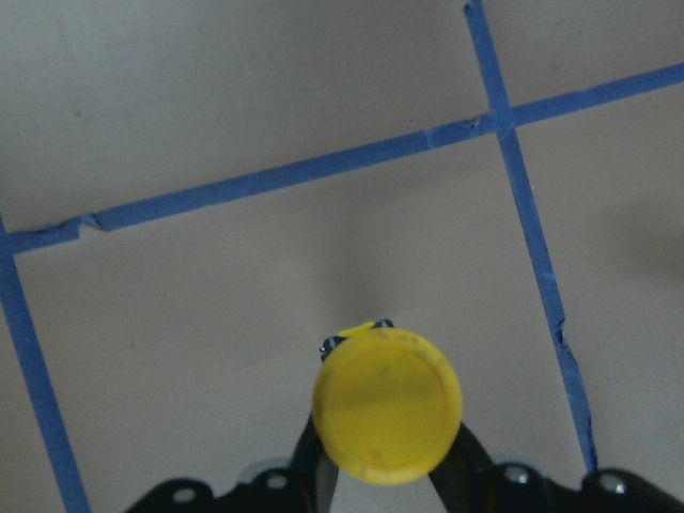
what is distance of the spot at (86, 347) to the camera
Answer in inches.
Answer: 8.7 inches
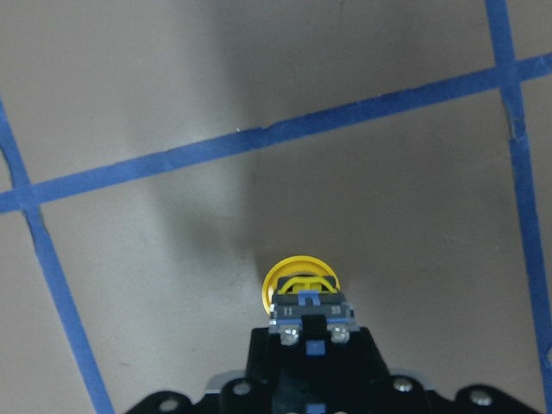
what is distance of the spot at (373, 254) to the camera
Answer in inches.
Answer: 8.0 inches
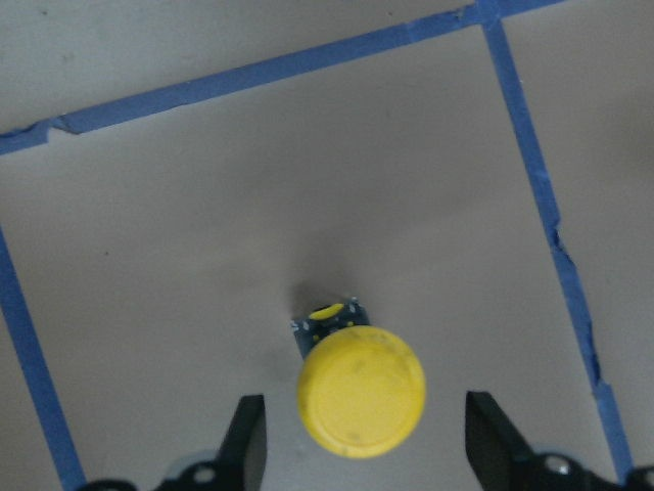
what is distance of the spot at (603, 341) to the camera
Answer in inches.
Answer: 9.0 inches
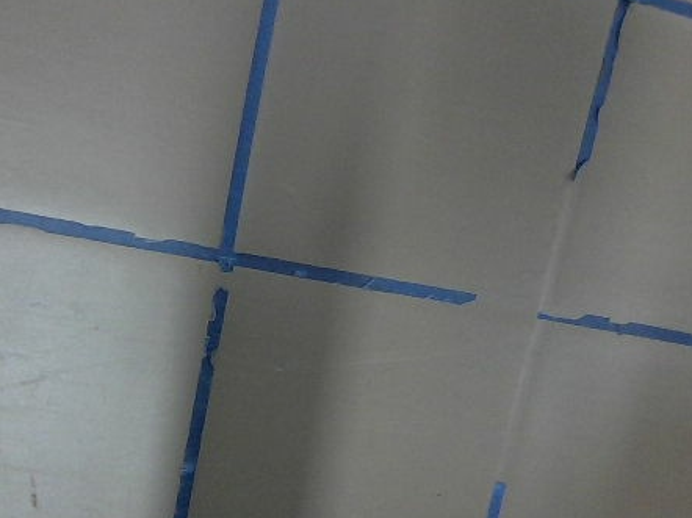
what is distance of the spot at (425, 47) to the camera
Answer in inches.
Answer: 20.0 inches
